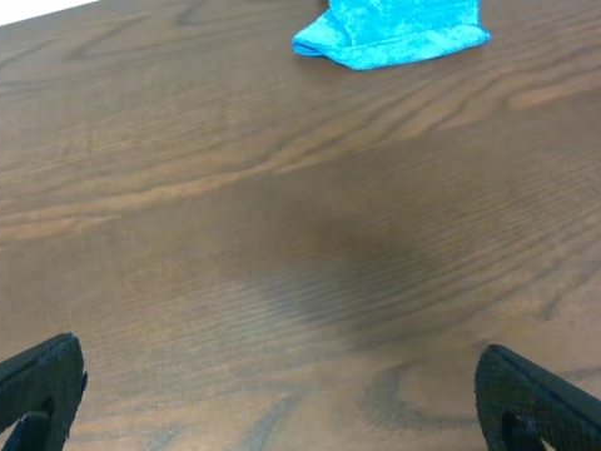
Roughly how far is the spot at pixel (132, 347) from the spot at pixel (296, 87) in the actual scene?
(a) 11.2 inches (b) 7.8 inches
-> a
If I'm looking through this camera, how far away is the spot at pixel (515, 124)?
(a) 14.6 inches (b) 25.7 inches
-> a
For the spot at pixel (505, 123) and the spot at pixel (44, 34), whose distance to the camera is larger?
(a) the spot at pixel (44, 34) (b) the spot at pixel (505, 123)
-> a
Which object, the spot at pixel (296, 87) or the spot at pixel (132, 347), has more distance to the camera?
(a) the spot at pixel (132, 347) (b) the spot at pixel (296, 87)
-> b
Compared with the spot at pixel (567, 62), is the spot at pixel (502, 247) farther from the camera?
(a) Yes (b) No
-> b
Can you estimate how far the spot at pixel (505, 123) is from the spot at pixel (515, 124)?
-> 0.3 inches
